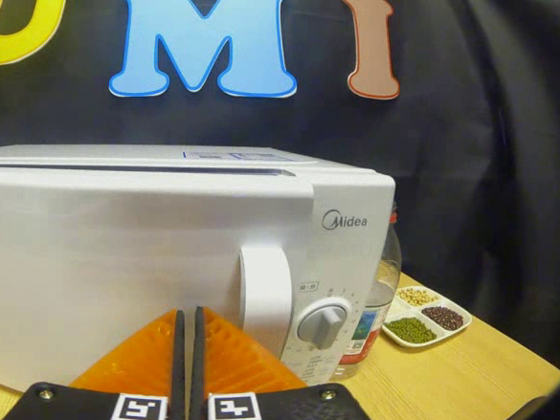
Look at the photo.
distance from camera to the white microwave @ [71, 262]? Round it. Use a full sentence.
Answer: The white microwave @ [71, 262] has a depth from the camera of 12 cm.
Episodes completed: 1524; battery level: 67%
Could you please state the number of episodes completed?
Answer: 1524 episodes
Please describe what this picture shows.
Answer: A gripper with orange fingers is positioned before a white Midea microwave, with a bottle and a divided dish of beans and grains nearby and colourful letters on a dark backdrop.
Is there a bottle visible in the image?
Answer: Yes, a bottle is visible.
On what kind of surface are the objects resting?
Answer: They are resting on a light wood-coloured tabletop.
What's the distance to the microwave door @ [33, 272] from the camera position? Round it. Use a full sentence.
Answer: In this image, the depth of the microwave door @ [33, 272] is roughly 12 cm.
